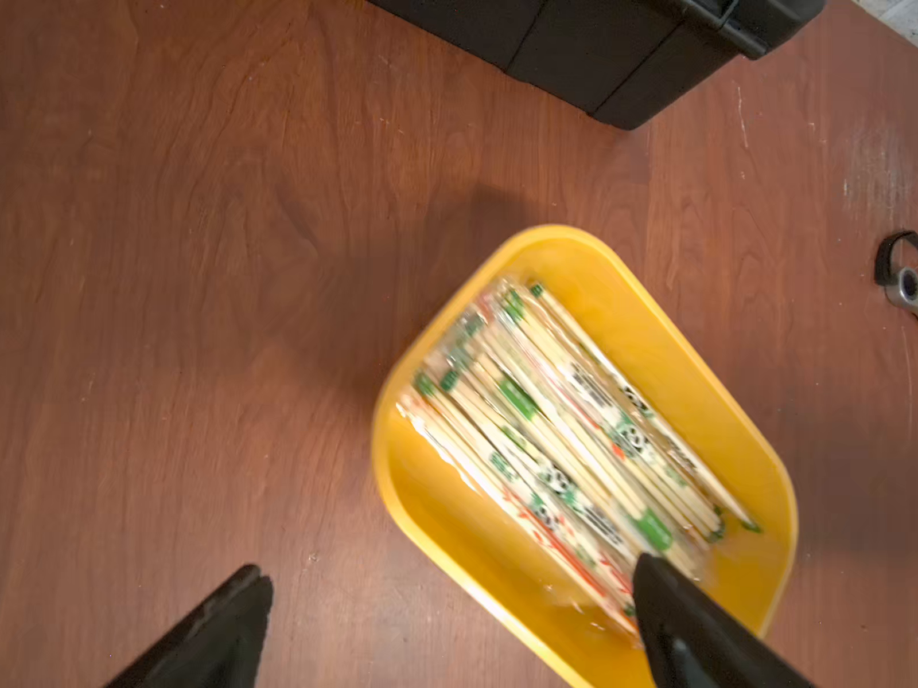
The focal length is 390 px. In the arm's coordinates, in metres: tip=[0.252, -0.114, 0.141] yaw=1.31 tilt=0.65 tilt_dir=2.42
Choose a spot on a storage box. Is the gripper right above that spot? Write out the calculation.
Storage box: pixel (600, 262)
Spot straight below the gripper: (382, 469)
Gap right in the image: about 0.104 m
Gap up in the image: about 0.104 m
Image right, in the arm's axes = (cos(yaw), sin(yaw)) = (cos(1.31), sin(1.31)) = (0.258, 0.966)
Image up, in the arm's axes = (-sin(yaw), cos(yaw)) = (-0.966, 0.258)
Move = gap right * image right + gap up * image up = 0.104 * (0.258, 0.966) + 0.104 * (-0.966, 0.258) = (-0.074, 0.127) m
New position = tip + move = (0.252, -0.114) + (-0.074, 0.127) = (0.178, 0.013) m
Length of the move = sqrt((-0.074)^2 + 0.127^2) = 0.147 m
Lined up (within 0.02 m)? 0.147 >= 0.02, so no
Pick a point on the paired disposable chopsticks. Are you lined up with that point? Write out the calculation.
Paired disposable chopsticks: pixel (557, 428)
Spot straight below the gripper: (382, 469)
Gap right in the image: about 0.104 m
Gap up in the image: about 0.020 m
Image right, in the arm's axes = (cos(yaw), sin(yaw)) = (cos(1.31), sin(1.31)) = (0.258, 0.966)
Image up, in the arm's axes = (-sin(yaw), cos(yaw)) = (-0.966, 0.258)
Move = gap right * image right + gap up * image up = 0.104 * (0.258, 0.966) + 0.020 * (-0.966, 0.258) = (0.008, 0.106) m
New position = tip + move = (0.252, -0.114) + (0.008, 0.106) = (0.260, -0.008) m
Length of the move = sqrt(0.008^2 + 0.106^2) = 0.106 m
Lined up (within 0.02 m)? 0.106 >= 0.02, so no
